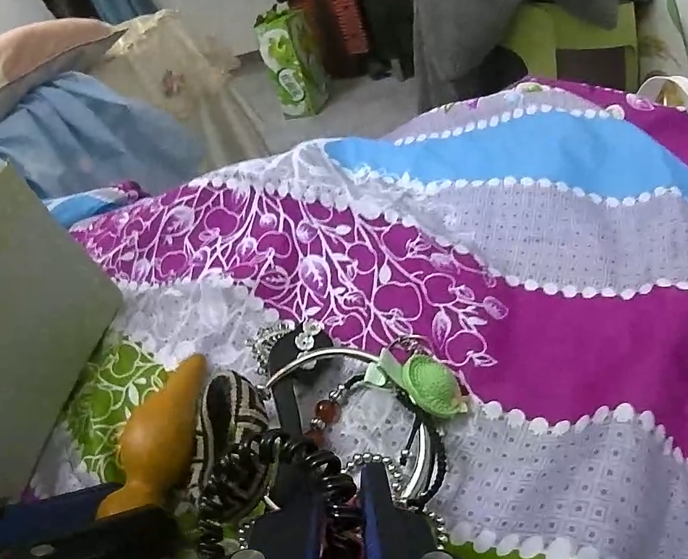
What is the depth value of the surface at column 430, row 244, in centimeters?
18.9 centimeters
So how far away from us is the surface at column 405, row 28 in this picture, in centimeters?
128.6 centimeters
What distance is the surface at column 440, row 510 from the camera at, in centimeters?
12.5 centimeters
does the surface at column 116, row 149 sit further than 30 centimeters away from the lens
yes
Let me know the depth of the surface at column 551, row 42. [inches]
18.1 inches
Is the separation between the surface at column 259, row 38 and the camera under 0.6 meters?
no
